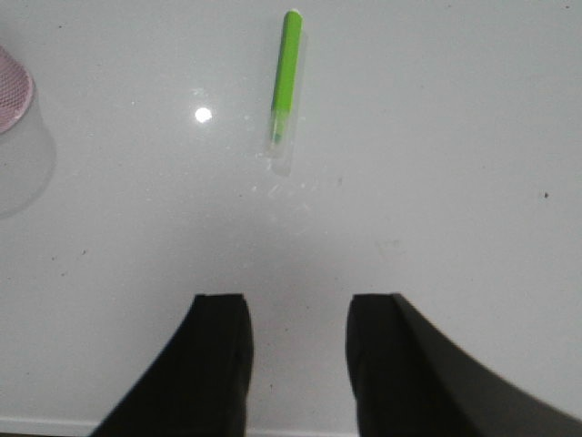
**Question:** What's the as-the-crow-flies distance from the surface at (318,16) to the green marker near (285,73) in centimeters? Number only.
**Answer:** 7.4

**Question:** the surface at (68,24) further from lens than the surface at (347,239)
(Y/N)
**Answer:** Y

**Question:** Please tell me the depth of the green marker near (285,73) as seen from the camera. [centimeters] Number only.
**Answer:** 36.5

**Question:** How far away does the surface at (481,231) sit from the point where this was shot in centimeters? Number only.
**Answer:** 32.9

